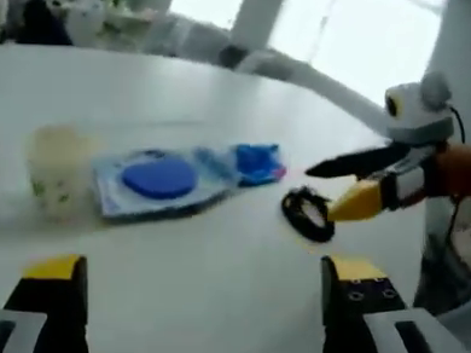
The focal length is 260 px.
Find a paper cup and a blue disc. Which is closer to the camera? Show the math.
Paper cup: pixel (59, 150), depth: about 22.4 cm
Blue disc: pixel (166, 178), depth: about 34.6 cm
Depths: 22.4 < 34.6
Closer: paper cup
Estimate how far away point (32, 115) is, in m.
0.377
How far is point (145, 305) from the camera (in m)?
0.195
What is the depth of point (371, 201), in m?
0.155
